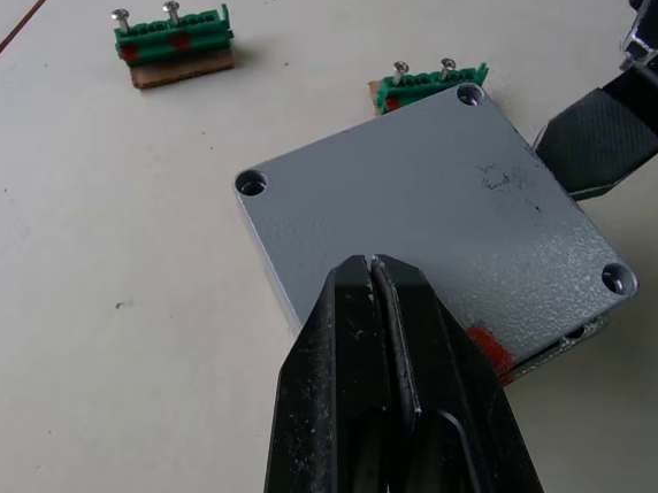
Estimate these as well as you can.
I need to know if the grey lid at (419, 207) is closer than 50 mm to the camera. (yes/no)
no
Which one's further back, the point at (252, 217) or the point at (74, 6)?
the point at (74, 6)
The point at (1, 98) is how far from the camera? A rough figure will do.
185 mm
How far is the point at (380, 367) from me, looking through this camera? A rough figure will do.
64 mm
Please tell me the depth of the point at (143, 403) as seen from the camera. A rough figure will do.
144 mm
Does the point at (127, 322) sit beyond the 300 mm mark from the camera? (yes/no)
no
